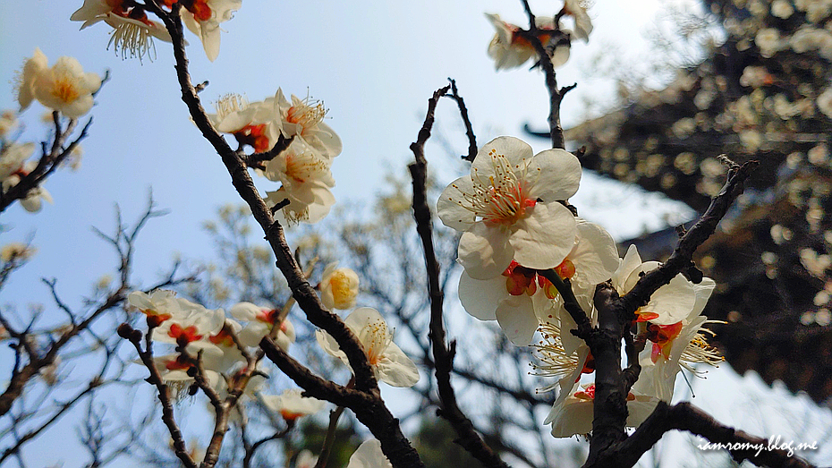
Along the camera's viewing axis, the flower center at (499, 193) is 4.5 inches out.
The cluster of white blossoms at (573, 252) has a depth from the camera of 4.1 inches.
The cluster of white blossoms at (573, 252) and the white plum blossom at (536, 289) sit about 0.4 inches from each other.
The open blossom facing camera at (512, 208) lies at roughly 4.5 inches from the camera.
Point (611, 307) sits 3.8 inches from the camera.
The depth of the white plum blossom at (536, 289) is 4.3 inches.
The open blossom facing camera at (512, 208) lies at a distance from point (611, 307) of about 1.0 inches.
